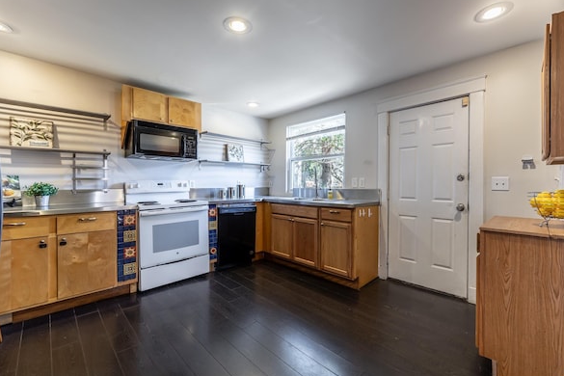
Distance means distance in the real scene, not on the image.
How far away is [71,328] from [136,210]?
1.07 meters

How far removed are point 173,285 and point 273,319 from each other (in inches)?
52.4

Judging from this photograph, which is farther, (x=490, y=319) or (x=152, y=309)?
(x=152, y=309)

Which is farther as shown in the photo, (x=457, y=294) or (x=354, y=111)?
(x=354, y=111)

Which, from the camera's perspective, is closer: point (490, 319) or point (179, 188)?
point (490, 319)

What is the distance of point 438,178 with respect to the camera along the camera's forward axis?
2512mm

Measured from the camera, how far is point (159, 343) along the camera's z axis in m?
1.76

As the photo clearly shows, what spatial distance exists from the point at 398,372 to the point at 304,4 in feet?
7.77

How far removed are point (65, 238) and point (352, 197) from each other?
2.99 m

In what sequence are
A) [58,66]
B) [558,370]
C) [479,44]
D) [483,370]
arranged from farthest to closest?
1. [58,66]
2. [479,44]
3. [483,370]
4. [558,370]

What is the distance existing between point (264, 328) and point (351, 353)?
2.16ft

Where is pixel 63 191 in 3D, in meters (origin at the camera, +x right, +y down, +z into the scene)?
(-2.21, 0.03, 2.60)

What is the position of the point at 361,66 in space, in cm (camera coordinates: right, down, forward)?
(79, -122, 244)

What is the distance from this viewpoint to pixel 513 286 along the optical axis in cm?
131

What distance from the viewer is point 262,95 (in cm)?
332

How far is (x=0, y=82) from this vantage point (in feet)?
7.71

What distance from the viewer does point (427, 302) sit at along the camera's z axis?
7.57 ft

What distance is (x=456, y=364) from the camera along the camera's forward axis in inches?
58.5

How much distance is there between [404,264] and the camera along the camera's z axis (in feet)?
9.06

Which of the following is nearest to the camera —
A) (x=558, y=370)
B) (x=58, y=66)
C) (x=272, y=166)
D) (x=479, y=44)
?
(x=558, y=370)

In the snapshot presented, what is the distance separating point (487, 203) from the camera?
222cm

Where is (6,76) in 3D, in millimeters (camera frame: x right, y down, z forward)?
(-2530, -1026, 2371)

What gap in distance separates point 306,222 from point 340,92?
67.5 inches
